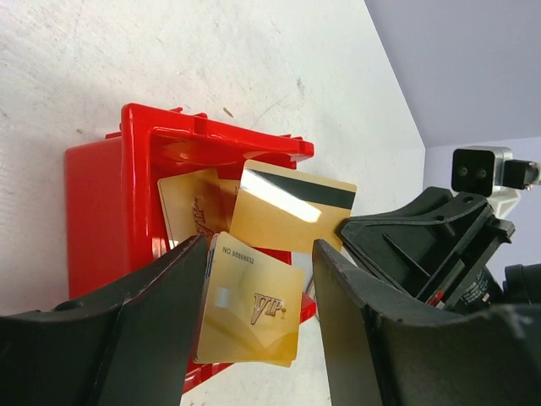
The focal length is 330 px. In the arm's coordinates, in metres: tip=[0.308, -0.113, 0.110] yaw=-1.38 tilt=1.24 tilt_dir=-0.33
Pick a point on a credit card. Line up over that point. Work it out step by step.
Credit card: at (286, 207)
Spot straight below the gripper: (230, 244)
Gap right in the image ≈ 0.056 m
Gap up in the image ≈ 0.022 m
Image right, in the arm's axes = (cos(yaw), sin(yaw)) = (cos(-1.38), sin(-1.38)) = (0.190, -0.982)
Image up, in the arm's axes = (-sin(yaw), cos(yaw)) = (0.982, 0.190)
Move = gap right * image right + gap up * image up = 0.056 * (0.190, -0.982) + 0.022 * (0.982, 0.190) = (0.032, -0.051) m
Target = tip + move = (0.308, -0.113) + (0.032, -0.051) = (0.340, -0.164) m
Distance to move = sqrt(0.032^2 + (-0.051)^2) = 0.060 m
Lined up to begin with (within 0.02 m)? 0.060 >= 0.02, so no
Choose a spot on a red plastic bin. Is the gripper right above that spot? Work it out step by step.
Red plastic bin: at (106, 175)
Spot straight below the gripper: (230, 244)
Gap right in the image ≈ -0.044 m
Gap up in the image ≈ 0.030 m
Image right, in the arm's axes = (cos(yaw), sin(yaw)) = (cos(-1.38), sin(-1.38)) = (0.190, -0.982)
Image up, in the arm's axes = (-sin(yaw), cos(yaw)) = (0.982, 0.190)
Move = gap right * image right + gap up * image up = -0.044 * (0.190, -0.982) + 0.030 * (0.982, 0.190) = (0.021, 0.049) m
Target = tip + move = (0.308, -0.113) + (0.021, 0.049) = (0.329, -0.064) m
Distance to move = sqrt(0.021^2 + 0.049^2) = 0.053 m
Lined up (within 0.02 m)? 0.053 >= 0.02, so no
